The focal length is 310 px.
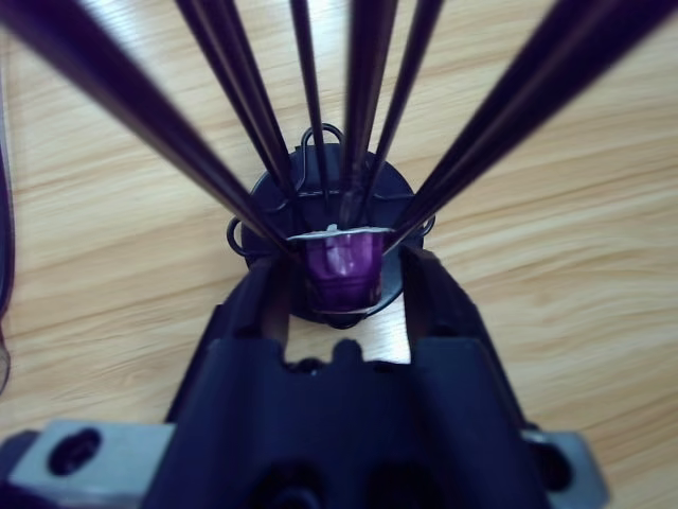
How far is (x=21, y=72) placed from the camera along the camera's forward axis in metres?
0.20

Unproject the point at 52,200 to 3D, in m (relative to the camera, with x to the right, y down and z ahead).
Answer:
(-0.190, -0.044, 0.198)

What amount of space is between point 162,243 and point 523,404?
0.24 metres

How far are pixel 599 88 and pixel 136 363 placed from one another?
1.142ft

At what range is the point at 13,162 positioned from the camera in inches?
7.87

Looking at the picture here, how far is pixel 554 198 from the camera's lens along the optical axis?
201mm

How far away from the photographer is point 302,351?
0.19 m

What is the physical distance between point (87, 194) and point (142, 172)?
38mm

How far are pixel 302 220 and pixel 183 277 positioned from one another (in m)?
0.08

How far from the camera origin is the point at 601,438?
0.624 feet

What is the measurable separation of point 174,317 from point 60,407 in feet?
0.29

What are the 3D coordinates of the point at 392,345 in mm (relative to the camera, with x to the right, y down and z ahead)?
(28, 47, 194)

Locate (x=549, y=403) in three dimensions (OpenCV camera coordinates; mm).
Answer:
(124, 82, 191)

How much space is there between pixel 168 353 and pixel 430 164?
0.20 metres

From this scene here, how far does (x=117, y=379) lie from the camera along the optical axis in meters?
0.19

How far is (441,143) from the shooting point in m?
0.20

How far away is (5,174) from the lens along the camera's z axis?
0.20 m

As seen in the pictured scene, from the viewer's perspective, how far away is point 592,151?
0.667 ft
